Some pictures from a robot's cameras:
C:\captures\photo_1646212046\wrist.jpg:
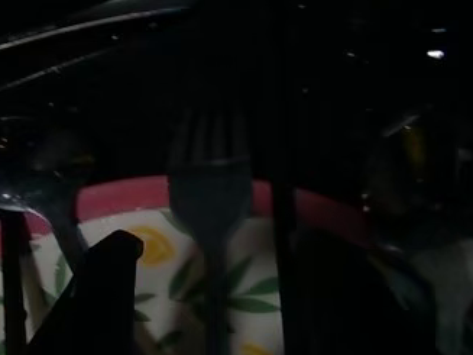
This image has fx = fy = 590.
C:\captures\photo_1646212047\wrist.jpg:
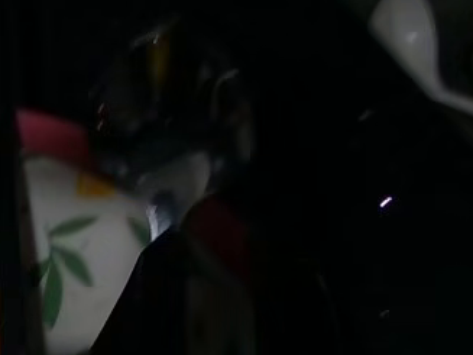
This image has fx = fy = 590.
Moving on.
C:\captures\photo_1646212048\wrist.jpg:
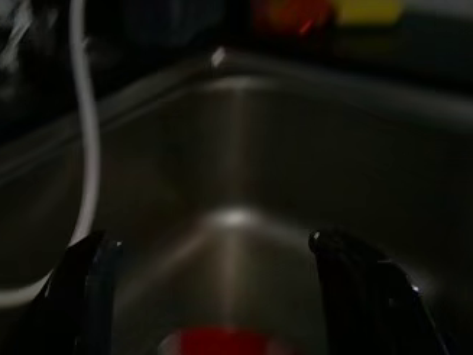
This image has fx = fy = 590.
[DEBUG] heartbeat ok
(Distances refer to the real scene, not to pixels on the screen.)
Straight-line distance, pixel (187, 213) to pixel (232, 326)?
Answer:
13.1 centimeters
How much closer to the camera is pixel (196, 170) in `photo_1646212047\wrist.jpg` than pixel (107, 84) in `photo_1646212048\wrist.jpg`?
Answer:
40.0 centimeters
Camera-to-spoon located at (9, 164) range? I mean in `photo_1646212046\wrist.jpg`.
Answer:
18.8 centimeters
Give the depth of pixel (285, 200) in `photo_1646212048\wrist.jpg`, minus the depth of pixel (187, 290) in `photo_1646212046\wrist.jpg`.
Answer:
50.2 centimeters
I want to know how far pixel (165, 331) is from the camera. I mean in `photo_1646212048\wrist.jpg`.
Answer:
56.0 centimeters
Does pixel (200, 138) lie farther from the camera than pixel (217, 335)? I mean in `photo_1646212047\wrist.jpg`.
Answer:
Yes
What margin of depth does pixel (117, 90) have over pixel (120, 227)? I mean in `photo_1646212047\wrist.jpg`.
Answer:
2.4 centimeters
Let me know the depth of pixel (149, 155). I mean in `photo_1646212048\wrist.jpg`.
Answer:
58.3 centimeters
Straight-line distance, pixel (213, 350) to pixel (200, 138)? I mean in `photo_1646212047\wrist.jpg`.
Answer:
6.6 centimeters
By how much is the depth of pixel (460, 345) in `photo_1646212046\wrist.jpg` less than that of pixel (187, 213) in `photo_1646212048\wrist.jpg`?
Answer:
50.8 centimeters
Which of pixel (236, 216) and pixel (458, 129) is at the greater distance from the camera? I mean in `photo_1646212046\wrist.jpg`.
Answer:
Pixel (458, 129)
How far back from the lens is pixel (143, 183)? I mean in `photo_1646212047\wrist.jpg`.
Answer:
14.2 centimeters
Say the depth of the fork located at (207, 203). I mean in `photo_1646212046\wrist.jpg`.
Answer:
16.6 centimeters
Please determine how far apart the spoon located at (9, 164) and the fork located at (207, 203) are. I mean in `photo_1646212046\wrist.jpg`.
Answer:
7.2 centimeters
